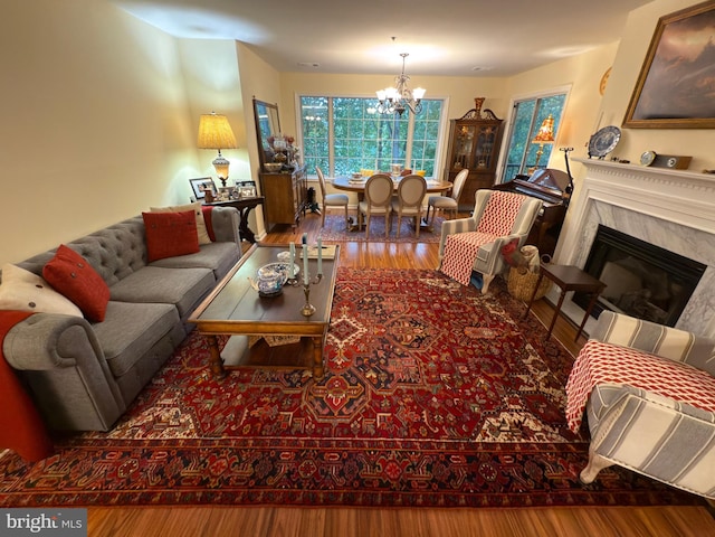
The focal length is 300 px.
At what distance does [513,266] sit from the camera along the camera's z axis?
283cm

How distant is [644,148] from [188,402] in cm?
347

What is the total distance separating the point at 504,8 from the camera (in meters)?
2.37

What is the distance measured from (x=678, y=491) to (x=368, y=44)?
435 centimetres

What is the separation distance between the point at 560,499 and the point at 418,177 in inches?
138

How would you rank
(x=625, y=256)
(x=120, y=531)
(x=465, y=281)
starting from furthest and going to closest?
(x=465, y=281)
(x=625, y=256)
(x=120, y=531)

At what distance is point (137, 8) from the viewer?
8.46 feet

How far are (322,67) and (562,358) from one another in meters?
5.16

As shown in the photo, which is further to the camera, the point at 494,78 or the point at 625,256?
the point at 494,78

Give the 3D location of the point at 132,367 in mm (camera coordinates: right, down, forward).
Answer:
(-1231, 541, 1633)

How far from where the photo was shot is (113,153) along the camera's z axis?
8.45 feet

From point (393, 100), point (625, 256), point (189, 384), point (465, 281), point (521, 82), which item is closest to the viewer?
point (189, 384)

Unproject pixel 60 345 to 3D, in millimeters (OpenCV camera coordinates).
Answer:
(-1226, 316, 1234)

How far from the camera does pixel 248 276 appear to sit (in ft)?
7.19

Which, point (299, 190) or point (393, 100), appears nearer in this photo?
point (393, 100)

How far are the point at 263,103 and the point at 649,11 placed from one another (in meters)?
4.11

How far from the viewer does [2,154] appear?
1.77m

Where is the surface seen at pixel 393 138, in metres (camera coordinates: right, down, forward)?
(0.72, -2.58, 5.91)

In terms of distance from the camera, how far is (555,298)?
2828 millimetres

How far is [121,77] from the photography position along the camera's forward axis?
2.63m

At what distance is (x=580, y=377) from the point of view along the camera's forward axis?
1.52 metres

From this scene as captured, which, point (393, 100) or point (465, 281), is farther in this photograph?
point (393, 100)

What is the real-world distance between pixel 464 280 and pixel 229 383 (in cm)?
236
